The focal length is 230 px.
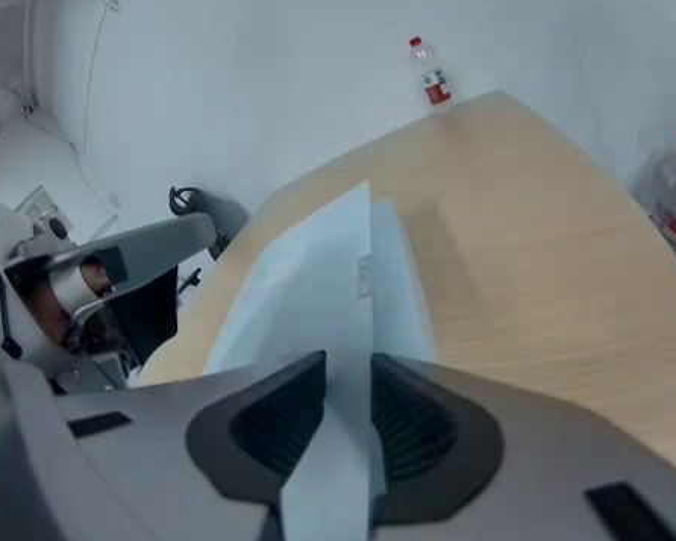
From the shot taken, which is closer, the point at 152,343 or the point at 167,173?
the point at 152,343

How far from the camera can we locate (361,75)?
0.552m

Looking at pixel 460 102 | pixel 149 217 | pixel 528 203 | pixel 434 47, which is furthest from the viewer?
pixel 149 217

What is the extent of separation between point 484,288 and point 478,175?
208mm

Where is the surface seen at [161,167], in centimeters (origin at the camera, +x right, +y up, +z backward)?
(-110.4, 59.8, -113.3)

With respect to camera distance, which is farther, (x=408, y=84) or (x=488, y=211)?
(x=408, y=84)

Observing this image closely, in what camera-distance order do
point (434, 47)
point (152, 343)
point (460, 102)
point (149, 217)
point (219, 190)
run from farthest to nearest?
point (149, 217) → point (219, 190) → point (460, 102) → point (434, 47) → point (152, 343)

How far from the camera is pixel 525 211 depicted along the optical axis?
0.206m

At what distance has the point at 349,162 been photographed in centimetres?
67.5

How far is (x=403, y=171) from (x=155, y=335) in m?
0.469

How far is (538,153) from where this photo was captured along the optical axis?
0.239 metres

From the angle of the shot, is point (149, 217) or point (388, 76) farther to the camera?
point (149, 217)

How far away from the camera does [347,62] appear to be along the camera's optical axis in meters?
0.531

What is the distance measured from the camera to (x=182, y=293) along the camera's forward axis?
152.0 centimetres

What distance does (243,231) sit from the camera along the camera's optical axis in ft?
2.801

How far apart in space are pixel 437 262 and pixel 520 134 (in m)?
0.314

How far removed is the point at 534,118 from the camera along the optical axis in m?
0.289

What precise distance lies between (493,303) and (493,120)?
0.447m

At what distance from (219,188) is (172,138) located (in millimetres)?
382

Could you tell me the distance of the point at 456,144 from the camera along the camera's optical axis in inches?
15.19

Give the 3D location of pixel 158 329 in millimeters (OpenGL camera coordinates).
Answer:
(-136, -48, -151)

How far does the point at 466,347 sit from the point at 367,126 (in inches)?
29.83

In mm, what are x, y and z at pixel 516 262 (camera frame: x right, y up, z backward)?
(169, 3, -183)
